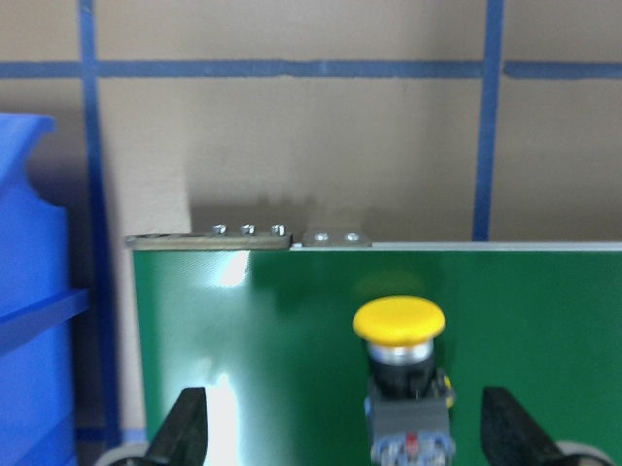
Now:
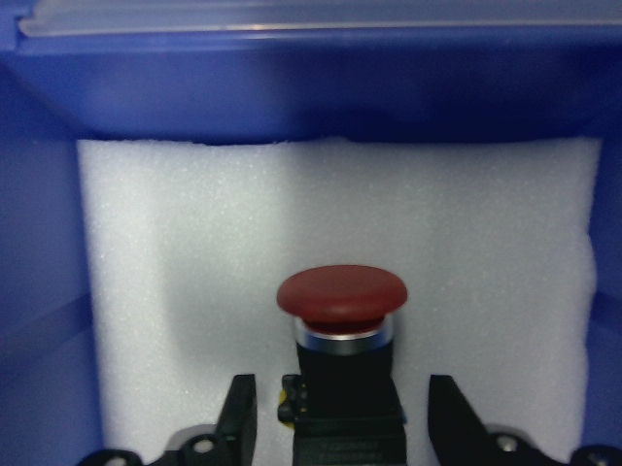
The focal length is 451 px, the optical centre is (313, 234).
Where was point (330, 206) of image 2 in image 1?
out of view
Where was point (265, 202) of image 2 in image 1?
out of view
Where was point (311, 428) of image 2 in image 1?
moved
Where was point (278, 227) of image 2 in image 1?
out of view
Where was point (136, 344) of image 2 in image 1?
out of view
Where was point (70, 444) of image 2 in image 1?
out of view
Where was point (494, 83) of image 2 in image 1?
out of view
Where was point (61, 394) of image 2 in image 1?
out of view
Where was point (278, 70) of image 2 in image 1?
out of view
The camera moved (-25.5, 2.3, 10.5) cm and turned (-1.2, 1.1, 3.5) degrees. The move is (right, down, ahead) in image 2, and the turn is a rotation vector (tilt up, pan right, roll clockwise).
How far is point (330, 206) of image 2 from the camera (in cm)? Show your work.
Same point in image 1: out of view, so can't triangulate
Depth ≈ 15.2 cm
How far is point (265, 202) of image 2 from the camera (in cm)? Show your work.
Same point in image 1: out of view, so can't triangulate
Depth ≈ 15.2 cm
